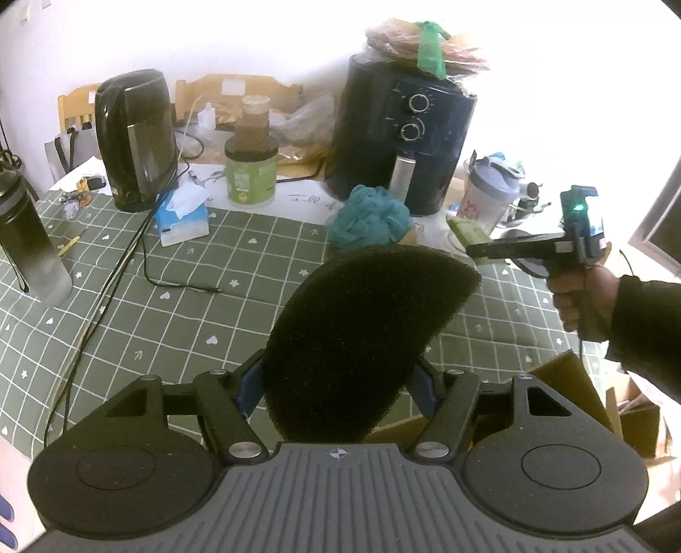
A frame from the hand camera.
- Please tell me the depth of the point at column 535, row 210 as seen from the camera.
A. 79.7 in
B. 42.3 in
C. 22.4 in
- C.
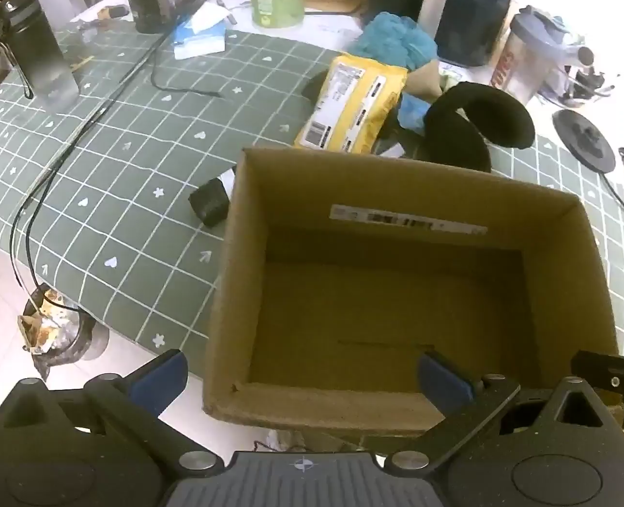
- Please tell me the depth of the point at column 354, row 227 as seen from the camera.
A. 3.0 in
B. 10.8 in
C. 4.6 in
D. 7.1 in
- B.
